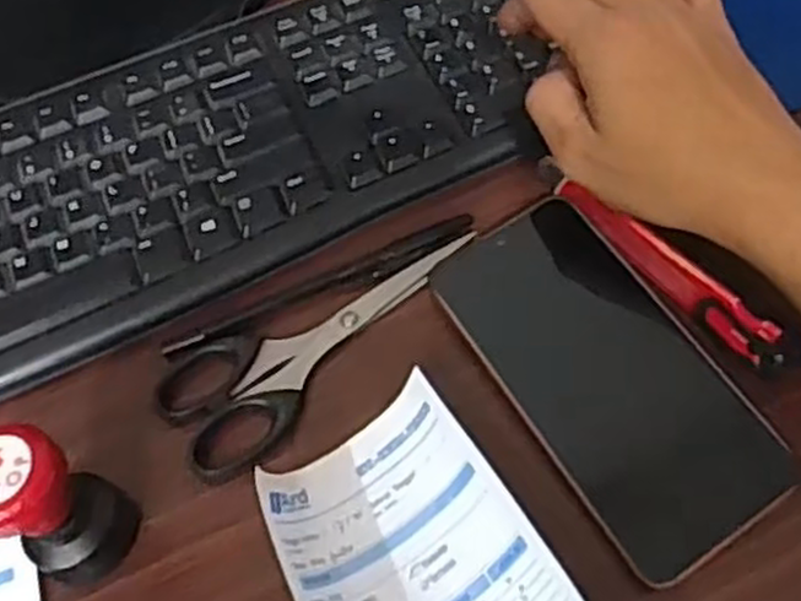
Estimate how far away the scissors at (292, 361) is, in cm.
39.7
